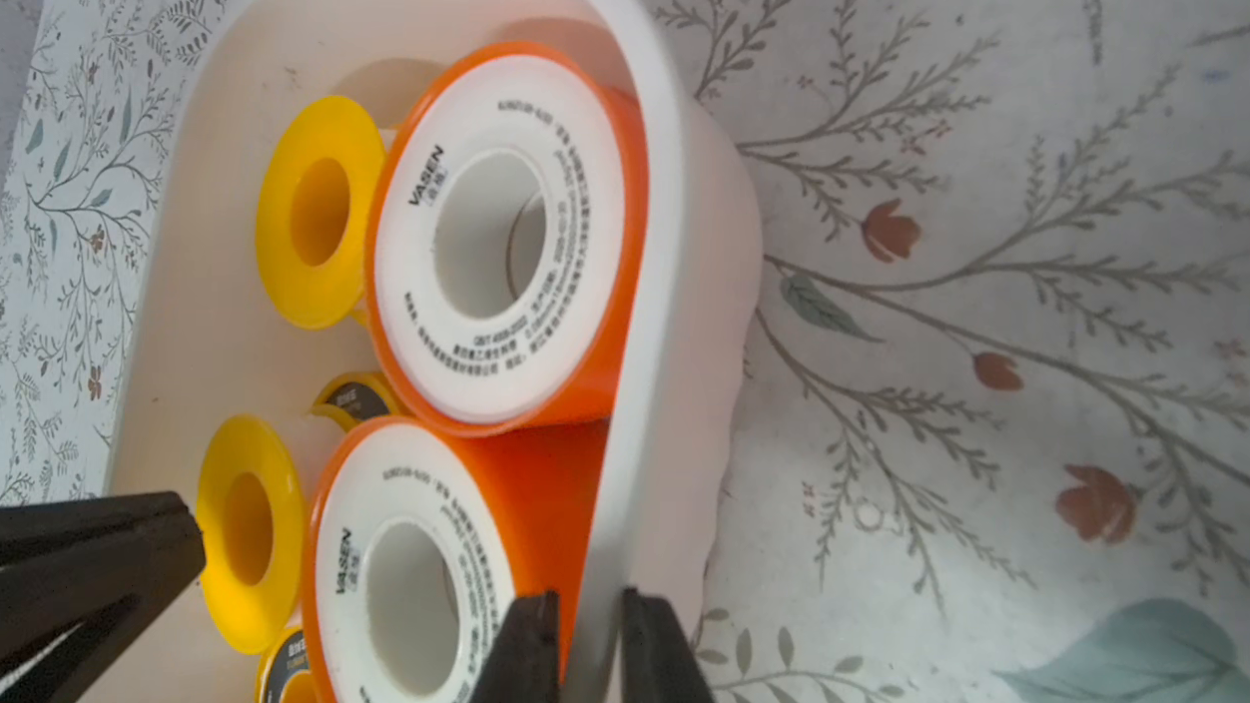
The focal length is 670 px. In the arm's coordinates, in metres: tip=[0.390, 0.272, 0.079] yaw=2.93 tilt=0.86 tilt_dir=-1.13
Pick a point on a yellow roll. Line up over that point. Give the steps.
Yellow roll: at (326, 163)
Where the gripper would land: (591, 638)
Offset right in the image: about -0.101 m
Offset up in the image: about 0.088 m
Image right, in the arm's axes = (cos(yaw), sin(yaw)) = (cos(2.93), sin(2.93)) = (-0.978, 0.210)
Image up, in the arm's axes = (-sin(yaw), cos(yaw)) = (-0.210, -0.978)
Move = offset right * image right + offset up * image up = -0.101 * (-0.978, 0.210) + 0.088 * (-0.210, -0.978) = (0.080, -0.107) m
New position = tip + move = (0.390, 0.272) + (0.080, -0.107) = (0.470, 0.165) m
Length of the move = sqrt(0.080^2 + (-0.107)^2) = 0.134 m
Lined up before the move (within 0.02 m)? 0.134 >= 0.02, so no
